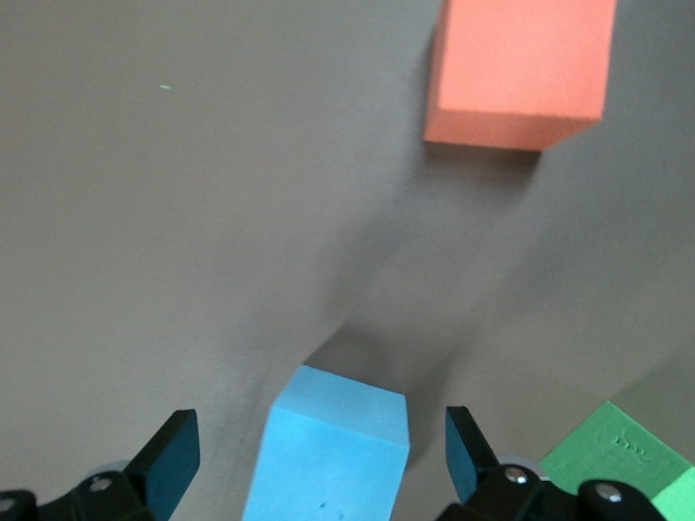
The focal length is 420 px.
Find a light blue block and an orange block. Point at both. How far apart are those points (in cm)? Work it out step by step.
Light blue block: at (337, 444), depth ≈ 17.0 cm
Orange block: at (519, 76), depth ≈ 15.4 cm
Gap in the image plane ≈ 15.8 cm
Depth gap = 17.0 − 15.4 = 1.6 cm
Total distance = √(gap in the image plane² + depth gap²) = √(15.8² + 1.6²) = 15.9 cm
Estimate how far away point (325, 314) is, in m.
0.226
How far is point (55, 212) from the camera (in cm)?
23.7
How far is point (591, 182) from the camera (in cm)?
20.9
